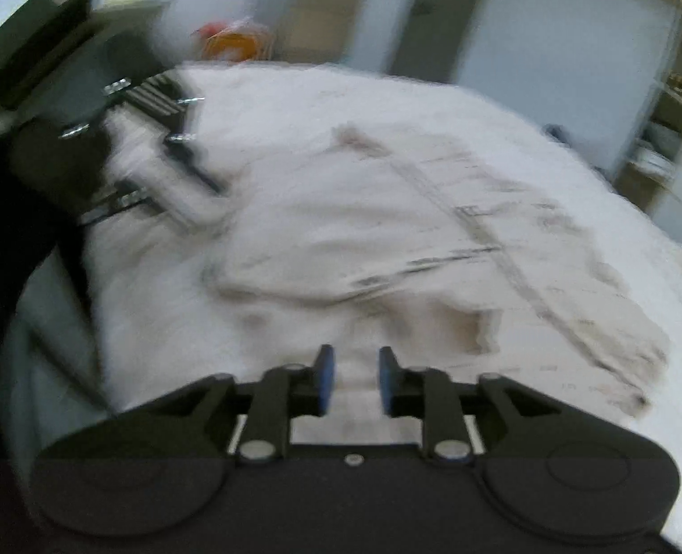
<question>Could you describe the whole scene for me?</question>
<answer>A cream-coloured piece of cloth, which looks like a garment, lies on a white surface with a black gripper in the foreground. Another dark mechanical arm or gripper reaches in from the left. The background is blurred, with pale upright panels and something orange and red near the top.</answer>
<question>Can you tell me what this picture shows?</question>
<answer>A blurry view past a black gripper shows a pale piece of fabric spread on a white surface, with another dark mechanical device at the left.</answer>
<question>Measure how far pixel [422, 327] and the garment at [392, 233] are from each other. Answer in inches.</question>
<answer>4.7</answer>
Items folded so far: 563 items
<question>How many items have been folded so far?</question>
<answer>So far, 563 items have been folded.</answer>
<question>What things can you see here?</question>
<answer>Pale fabric, a white surface, black robotic grippers</answer>
